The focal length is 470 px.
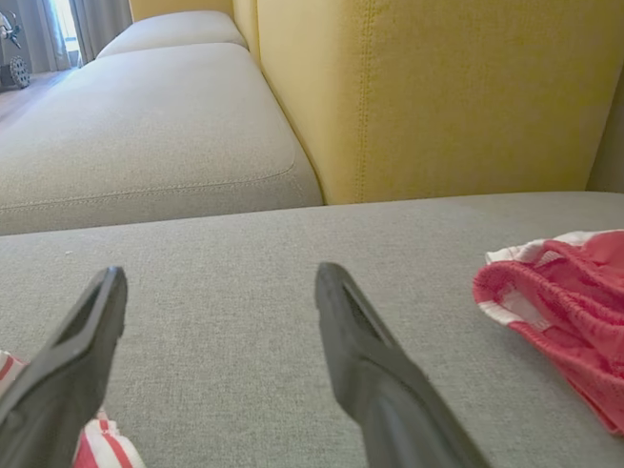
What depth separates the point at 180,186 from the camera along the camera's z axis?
1.946 feet

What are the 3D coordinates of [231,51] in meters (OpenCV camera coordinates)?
(-0.226, -0.512, 1.308)

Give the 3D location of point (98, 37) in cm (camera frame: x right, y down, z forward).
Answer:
(-158.0, -148.1, 329.4)

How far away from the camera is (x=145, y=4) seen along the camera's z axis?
2.574 meters

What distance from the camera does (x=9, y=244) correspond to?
39.0cm

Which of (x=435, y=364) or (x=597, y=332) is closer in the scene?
(x=597, y=332)

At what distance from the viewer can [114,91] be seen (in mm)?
908

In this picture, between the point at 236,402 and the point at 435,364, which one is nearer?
the point at 236,402

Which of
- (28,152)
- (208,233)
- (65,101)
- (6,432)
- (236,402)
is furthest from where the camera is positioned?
(65,101)

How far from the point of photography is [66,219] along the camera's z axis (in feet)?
1.847

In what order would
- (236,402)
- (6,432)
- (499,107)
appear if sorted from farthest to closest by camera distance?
(499,107)
(236,402)
(6,432)

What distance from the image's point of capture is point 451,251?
36.6 cm

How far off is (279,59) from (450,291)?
791 mm

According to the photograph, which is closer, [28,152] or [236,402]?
[236,402]

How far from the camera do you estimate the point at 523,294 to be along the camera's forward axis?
11.12 inches

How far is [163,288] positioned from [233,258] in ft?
0.201

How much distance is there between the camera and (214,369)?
0.817ft

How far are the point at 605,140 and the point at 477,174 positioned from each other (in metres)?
0.152

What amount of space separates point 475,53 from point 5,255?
0.500m

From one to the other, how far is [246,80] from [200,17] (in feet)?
4.753

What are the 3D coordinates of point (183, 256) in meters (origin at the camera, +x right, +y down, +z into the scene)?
(-0.100, 0.018, 0.355)

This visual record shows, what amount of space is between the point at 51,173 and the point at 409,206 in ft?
1.520

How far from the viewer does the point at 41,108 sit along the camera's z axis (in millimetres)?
867
